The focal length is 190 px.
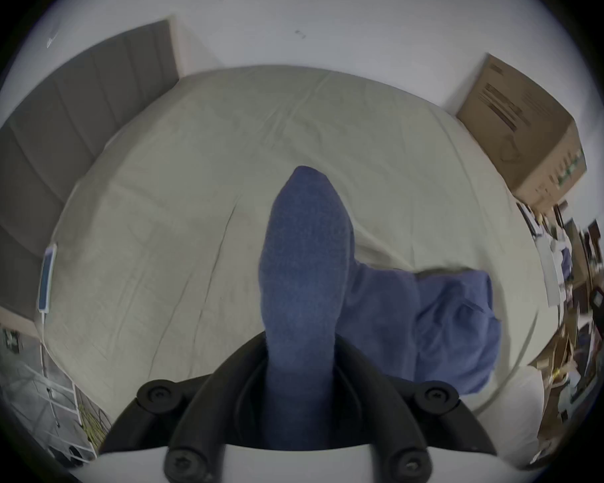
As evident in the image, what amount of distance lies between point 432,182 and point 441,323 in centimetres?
25.6

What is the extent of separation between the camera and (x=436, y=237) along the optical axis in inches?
9.62

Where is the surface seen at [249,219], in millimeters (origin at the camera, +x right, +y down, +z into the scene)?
(-68, -28, 237)

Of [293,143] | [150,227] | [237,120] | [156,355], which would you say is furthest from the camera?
[237,120]

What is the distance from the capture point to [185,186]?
0.844 feet

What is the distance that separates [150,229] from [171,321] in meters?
0.142

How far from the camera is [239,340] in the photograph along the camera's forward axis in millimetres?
174

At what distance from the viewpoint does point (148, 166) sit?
28.1 cm

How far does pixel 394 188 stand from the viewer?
278mm

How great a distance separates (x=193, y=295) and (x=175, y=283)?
1.24 inches

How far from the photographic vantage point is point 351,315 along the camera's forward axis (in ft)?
0.618

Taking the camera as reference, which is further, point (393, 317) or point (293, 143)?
point (293, 143)

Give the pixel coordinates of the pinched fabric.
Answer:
(302, 276)

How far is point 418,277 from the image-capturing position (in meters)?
0.216

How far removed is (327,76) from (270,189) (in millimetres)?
635

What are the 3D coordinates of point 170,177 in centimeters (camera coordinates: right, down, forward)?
(-23.1, -11.2, 26.6)

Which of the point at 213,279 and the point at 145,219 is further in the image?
the point at 145,219

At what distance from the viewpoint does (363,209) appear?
255 mm
